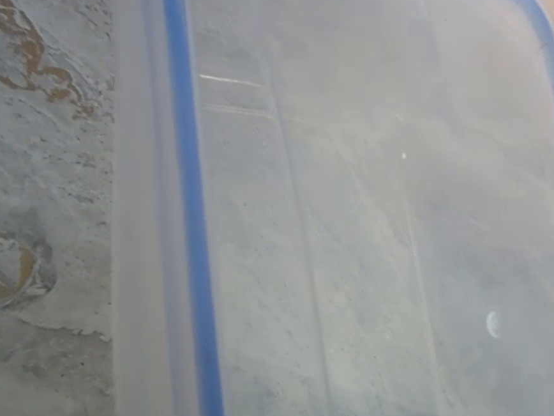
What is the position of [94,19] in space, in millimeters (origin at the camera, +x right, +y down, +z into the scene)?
(-64, -63, 177)

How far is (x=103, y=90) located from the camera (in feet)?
0.56

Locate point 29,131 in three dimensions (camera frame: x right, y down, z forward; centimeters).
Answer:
(-7.7, -2.2, 15.6)

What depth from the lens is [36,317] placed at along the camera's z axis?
0.14m

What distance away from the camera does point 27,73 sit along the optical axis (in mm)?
162

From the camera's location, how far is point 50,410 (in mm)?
137

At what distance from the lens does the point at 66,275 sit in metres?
0.15

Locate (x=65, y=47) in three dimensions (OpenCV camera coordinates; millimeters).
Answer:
(-71, -51, 170)

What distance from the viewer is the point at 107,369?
0.15 metres

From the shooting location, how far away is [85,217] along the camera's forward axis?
156mm

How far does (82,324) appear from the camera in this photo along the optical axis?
0.482 ft

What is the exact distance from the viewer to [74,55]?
0.558 feet
